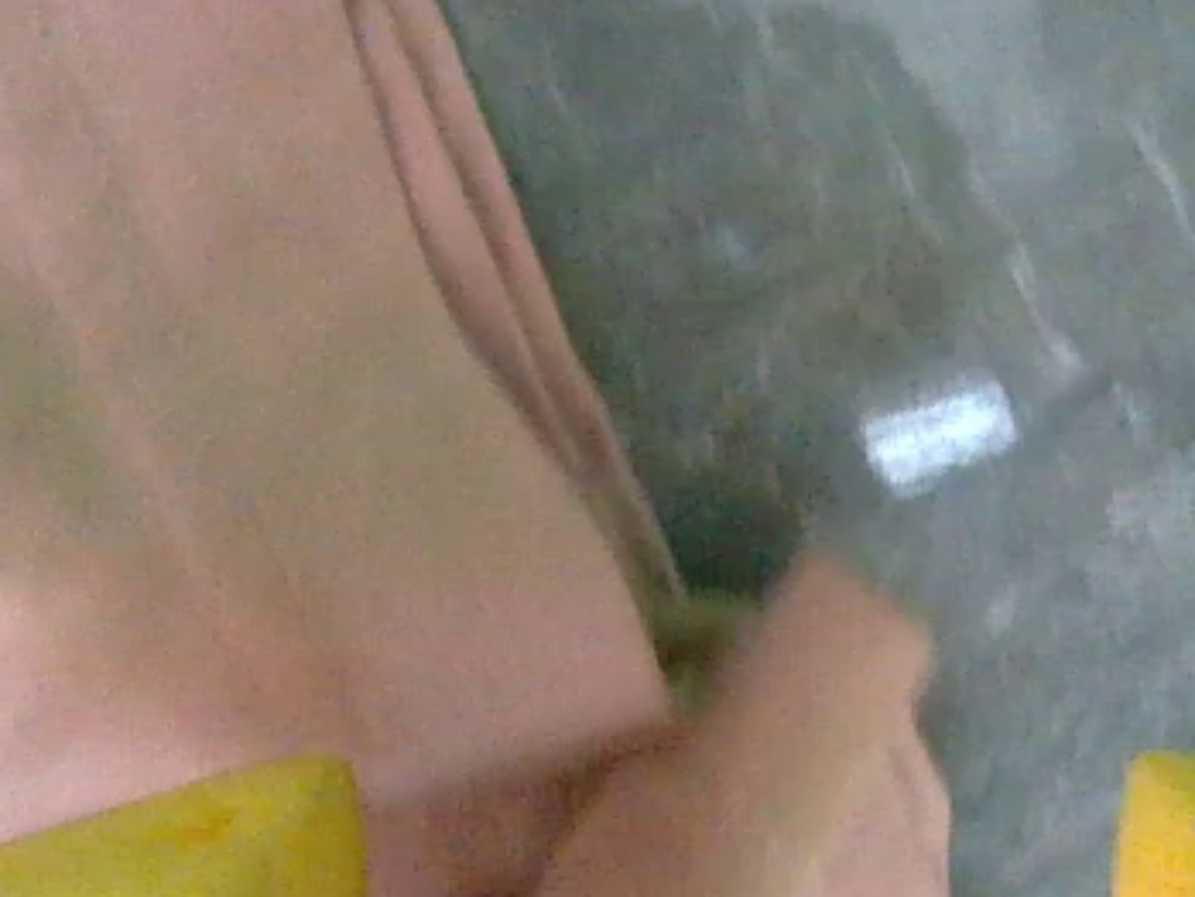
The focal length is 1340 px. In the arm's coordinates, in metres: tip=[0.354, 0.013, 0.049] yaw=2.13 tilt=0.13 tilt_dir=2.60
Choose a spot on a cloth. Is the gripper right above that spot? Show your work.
Cloth: at (118, 426)
Spot straight below the gripper: (698, 552)
Error right in the image ≈ -0.048 m
Error up in the image ≈ 0.017 m
Image right, in the arm's axes = (cos(yaw), sin(yaw)) = (cos(2.13), sin(2.13)) = (-0.531, 0.848)
Image up, in the arm's axes = (-sin(yaw), cos(yaw)) = (-0.848, -0.531)
Move = error right × image right + error up × image up = -0.048 × (-0.531, 0.848) + 0.017 × (-0.848, -0.531) = (0.011, -0.050) m
Target = tip + move = (0.354, 0.013) + (0.011, -0.050) = (0.365, -0.037) m
Distance to move = √(0.011² + (-0.050)²) = 0.051 m
Lined up (within 0.02 m)? 0.051 ≥ 0.02, so no
